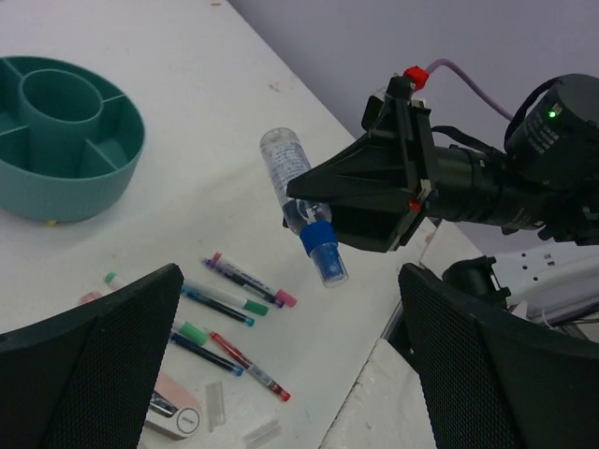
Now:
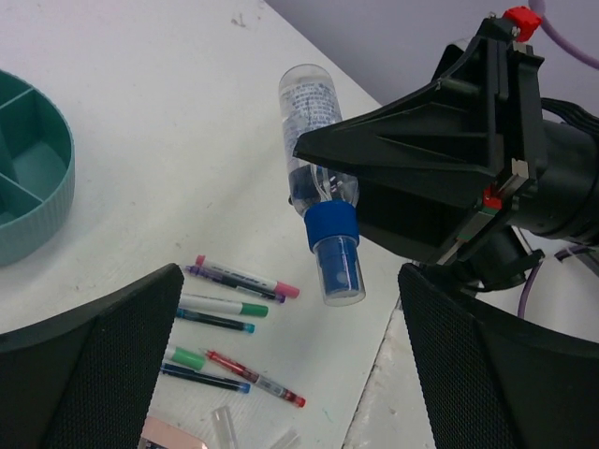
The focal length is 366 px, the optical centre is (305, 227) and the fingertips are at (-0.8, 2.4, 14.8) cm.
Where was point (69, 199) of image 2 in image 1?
[126, 184]
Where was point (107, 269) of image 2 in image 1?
[139, 247]
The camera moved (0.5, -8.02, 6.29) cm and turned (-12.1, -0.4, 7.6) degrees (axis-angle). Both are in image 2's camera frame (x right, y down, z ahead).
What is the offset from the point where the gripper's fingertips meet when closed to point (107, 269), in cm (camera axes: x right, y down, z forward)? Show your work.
Same point in image 1: (139, 247)
Lens distortion: small
With the camera's turn undone = (139, 247) rotated by (12.1, 0.4, -7.6) degrees = (140, 191)
Disparity in y = 191 − 269 = -78 px
Pixels from centre = 191 − 227 = -36 px
Depth = (focal length × move down − pixels from centre × move ahead) ÷ disparity = (366 × (-8.02) − (-36) × 6.29) ÷ (-78) = (-2935.32 − (-226.44)) ÷ (-78) = -2708.88 ÷ (-78) = 34.7 cm
Right of the camera ≈ -19.0 cm
Down from the camera ≈ 4.1 cm
From the fingertips = (right, down, depth) − fingertips = (-19.0, 4.1, 34.7) − (-0.8, 2.4, 14.8) = (-18.2, 1.7, 19.9) cm
Is that point where the fingertips would close? no
